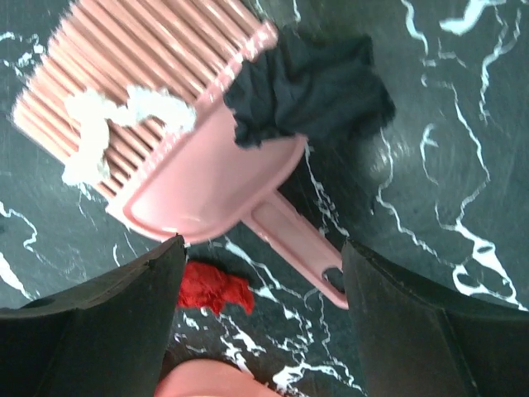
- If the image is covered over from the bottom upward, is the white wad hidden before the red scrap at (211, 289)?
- No.
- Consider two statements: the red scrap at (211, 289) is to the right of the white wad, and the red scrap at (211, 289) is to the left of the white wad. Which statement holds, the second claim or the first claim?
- The first claim.
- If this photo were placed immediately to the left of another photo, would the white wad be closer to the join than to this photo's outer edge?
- No.
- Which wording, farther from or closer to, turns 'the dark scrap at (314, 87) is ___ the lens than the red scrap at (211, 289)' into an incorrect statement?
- Farther from.
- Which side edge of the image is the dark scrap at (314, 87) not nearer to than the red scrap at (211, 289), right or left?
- Left.
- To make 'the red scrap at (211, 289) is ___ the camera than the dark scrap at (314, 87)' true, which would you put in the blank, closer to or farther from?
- Farther from.
